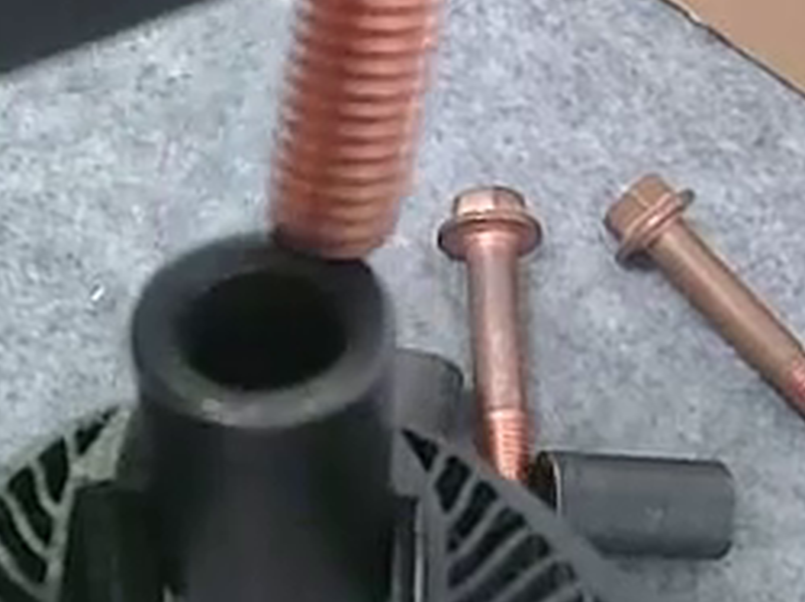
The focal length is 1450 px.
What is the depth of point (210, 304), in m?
0.104
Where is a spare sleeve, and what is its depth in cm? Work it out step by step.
Position in the image: (642, 500)
Edges: (632, 455), (632, 558)
Size in the image = 558 − 455 = 103 px
Physical size ≈ 1.8 cm
Distance = focal length × physical size ÷ size in the image = 1450 × 1.8 ÷ 103 = 25.3 cm
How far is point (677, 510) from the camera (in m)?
0.258
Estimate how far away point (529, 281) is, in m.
0.297
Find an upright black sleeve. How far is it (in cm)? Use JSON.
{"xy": [262, 445], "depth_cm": 9.6}
